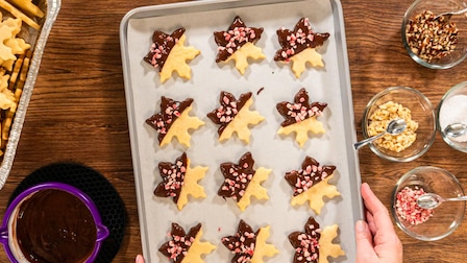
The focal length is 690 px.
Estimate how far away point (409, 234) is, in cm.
100.6
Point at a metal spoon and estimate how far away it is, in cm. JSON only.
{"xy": [438, 199], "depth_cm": 100.9}
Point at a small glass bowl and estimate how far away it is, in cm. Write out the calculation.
Position in the image: (417, 116)
Opposite edges: (391, 88), (418, 157)
Span in pixels = √((418 − 391)² + (157 − 88)²) = 74 px
Actual span ≈ 10.9 cm
Depth = focal length × actual span / span in pixels = 690 × 10.9 / 74 = 101.6 cm
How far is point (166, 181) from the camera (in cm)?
99.0
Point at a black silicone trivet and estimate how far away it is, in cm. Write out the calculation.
Position in the image: (97, 196)
Opposite edges: (53, 164), (120, 245)
Span in pixels = √((120 − 53)² + (245 − 164)²) = 105 px
Actual span ≈ 15.3 cm
Depth = focal length × actual span / span in pixels = 690 × 15.3 / 105 = 100.5 cm
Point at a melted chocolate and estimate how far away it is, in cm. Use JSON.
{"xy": [55, 231], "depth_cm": 95.3}
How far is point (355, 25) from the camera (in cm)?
100.9
